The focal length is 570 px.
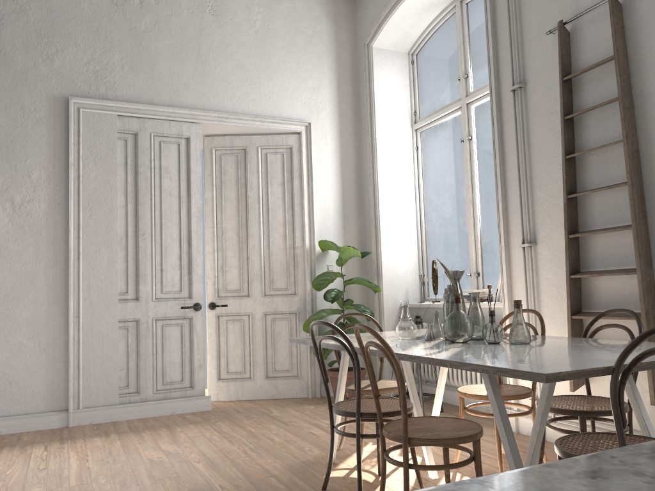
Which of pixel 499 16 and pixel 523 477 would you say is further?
pixel 499 16

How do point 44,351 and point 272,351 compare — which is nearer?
point 44,351

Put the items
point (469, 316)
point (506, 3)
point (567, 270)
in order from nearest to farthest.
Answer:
point (469, 316) → point (567, 270) → point (506, 3)

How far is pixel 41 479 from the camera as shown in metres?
3.43

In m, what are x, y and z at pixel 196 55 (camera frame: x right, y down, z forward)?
(-1.32, -1.95, 5.70)

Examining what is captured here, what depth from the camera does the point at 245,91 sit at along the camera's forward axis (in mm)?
5890

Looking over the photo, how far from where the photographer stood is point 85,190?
515 centimetres

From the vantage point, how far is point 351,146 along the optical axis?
20.9ft

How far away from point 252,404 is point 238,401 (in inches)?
10.6

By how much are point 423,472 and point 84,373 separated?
3.21m

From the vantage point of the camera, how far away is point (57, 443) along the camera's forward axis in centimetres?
433

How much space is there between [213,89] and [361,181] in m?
1.86

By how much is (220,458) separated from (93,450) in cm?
103

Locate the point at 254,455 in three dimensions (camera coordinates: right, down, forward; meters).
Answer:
(-0.49, 1.37, 3.79)

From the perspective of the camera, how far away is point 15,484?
3.36 m

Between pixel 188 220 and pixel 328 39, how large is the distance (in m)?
2.62

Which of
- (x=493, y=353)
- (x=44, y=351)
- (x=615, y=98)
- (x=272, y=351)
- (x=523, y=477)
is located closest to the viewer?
(x=523, y=477)

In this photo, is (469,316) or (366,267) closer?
(469,316)

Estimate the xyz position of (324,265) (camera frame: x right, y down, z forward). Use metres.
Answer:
(-0.03, 0.16, 6.09)

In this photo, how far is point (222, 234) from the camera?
602 cm

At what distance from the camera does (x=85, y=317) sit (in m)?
5.06

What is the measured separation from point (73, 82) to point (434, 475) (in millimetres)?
4522

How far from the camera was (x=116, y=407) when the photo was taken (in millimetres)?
5072
